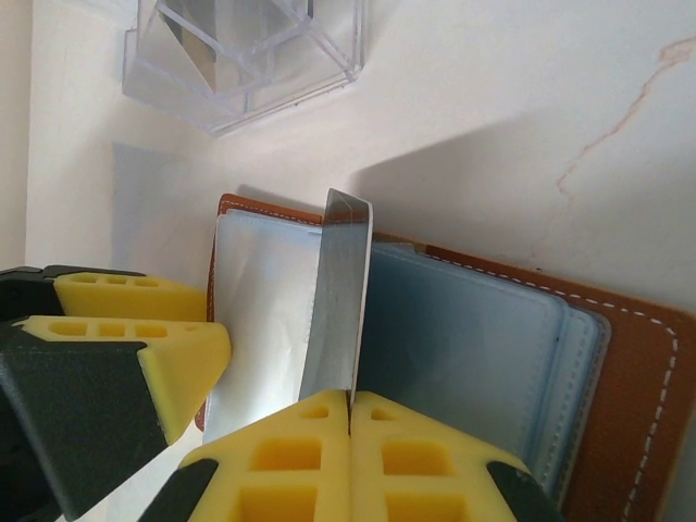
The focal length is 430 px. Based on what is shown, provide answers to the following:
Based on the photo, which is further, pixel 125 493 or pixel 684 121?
pixel 125 493

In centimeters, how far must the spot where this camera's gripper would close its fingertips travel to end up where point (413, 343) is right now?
2.3

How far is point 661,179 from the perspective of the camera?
0.252 ft

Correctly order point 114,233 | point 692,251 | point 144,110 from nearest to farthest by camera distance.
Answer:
point 692,251 → point 144,110 → point 114,233

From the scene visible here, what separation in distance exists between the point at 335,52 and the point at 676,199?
0.099 m

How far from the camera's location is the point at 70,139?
413mm

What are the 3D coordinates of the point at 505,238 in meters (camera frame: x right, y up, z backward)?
(0.036, 0.005, -0.098)

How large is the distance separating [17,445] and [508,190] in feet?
0.486

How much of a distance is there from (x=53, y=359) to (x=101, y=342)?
13 mm

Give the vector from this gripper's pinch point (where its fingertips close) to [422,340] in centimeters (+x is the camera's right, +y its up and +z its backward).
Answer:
(1.7, 1.4, -1.0)

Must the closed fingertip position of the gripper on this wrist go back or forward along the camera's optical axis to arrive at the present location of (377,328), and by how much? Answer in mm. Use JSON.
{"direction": "forward", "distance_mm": 19}

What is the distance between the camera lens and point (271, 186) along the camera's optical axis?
0.165 m

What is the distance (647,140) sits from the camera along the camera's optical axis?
0.079m

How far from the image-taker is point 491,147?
10.1cm

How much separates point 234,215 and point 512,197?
0.104 m

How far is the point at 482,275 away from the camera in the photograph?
9.5cm

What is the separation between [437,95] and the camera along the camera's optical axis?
0.112 m

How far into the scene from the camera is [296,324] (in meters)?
0.138

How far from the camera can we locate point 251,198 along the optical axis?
0.174m

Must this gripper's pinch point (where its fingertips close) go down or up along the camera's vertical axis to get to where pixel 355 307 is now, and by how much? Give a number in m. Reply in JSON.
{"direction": "up", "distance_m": 0.024}

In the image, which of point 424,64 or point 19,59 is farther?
point 19,59

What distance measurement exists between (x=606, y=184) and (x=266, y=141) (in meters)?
0.122

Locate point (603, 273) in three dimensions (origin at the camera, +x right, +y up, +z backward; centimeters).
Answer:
(5.0, -0.2, -8.3)

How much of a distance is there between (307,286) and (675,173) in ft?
0.315

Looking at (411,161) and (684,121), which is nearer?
(684,121)

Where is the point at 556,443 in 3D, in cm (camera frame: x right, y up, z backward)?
(4.1, -3.6, -8.3)

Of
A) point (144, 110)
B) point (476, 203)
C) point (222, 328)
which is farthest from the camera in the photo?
point (144, 110)
